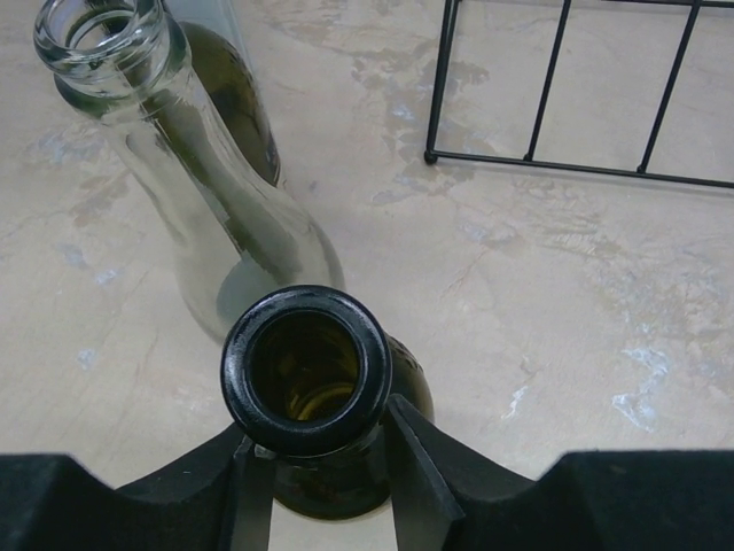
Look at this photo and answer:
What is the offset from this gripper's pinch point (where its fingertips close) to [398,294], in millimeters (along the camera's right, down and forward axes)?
(35, -23, 249)

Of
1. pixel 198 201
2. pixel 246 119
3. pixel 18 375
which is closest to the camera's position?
pixel 198 201

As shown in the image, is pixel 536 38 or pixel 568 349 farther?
pixel 536 38

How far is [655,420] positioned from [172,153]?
1.190 feet

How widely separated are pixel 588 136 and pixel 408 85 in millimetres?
164

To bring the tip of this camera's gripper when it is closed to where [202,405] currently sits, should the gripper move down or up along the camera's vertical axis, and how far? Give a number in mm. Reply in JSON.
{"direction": "down", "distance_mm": 61}

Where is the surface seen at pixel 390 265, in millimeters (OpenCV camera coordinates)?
(18, -8, 403)

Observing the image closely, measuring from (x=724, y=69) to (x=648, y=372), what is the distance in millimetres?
292

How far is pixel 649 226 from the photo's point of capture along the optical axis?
1.335ft

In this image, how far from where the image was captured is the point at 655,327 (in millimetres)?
378

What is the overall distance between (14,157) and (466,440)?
47.9 cm

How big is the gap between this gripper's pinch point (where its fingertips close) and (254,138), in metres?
0.168

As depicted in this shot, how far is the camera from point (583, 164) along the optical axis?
0.429 metres

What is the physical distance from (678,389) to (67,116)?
1.895 ft

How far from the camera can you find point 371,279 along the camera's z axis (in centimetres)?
40.0

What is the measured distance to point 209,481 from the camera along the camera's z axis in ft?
0.248

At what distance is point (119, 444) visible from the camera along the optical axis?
36.0 cm

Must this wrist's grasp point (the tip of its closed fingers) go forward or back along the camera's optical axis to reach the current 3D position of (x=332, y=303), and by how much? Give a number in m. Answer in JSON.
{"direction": "back", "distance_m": 0.047}

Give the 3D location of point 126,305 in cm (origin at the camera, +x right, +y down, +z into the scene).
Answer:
(-19.9, 2.5, 39.9)

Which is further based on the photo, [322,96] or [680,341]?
[322,96]

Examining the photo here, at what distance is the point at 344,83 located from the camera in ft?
1.543

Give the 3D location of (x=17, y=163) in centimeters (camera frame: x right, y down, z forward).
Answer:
(-33.3, -10.7, 45.3)

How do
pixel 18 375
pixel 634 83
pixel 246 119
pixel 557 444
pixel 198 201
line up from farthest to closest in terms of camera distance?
1. pixel 634 83
2. pixel 18 375
3. pixel 557 444
4. pixel 246 119
5. pixel 198 201

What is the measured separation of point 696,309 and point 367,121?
0.304m

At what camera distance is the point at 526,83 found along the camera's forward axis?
0.461 meters

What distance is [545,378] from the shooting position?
1.206ft

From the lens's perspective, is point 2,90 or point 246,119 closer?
point 246,119
